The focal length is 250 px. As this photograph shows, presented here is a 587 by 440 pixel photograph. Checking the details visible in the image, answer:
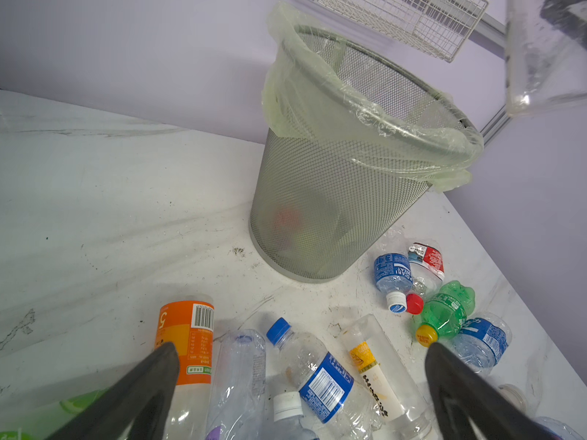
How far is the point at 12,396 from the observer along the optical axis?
0.243m

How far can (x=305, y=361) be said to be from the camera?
301 millimetres

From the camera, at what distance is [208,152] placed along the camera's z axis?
1.789 feet

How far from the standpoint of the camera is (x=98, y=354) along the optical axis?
0.281 meters

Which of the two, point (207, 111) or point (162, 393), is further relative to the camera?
point (207, 111)

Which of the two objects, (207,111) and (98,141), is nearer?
(98,141)

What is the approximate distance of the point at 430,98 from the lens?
1.203 feet

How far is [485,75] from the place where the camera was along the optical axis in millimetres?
623

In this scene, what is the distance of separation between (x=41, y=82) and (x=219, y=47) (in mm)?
343

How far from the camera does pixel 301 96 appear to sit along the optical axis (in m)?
0.239

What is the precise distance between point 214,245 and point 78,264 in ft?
0.548

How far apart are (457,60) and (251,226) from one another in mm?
625

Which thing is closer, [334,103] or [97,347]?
[334,103]

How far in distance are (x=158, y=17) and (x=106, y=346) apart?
497mm

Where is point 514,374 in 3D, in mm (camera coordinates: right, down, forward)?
(415, 272, 447)

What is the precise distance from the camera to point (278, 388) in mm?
314

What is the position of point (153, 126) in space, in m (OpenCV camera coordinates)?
(-0.294, -0.185, 0.538)
